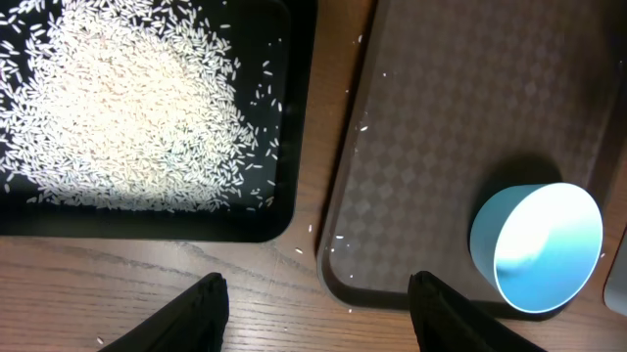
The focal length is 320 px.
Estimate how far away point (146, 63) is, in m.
0.221
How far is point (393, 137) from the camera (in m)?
0.276
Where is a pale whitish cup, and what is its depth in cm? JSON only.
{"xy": [536, 233], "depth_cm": 32.4}
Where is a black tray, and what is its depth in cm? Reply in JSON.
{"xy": [265, 21], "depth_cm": 23.5}
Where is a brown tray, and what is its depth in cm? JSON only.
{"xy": [486, 104], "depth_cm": 29.3}
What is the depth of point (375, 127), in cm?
27.0
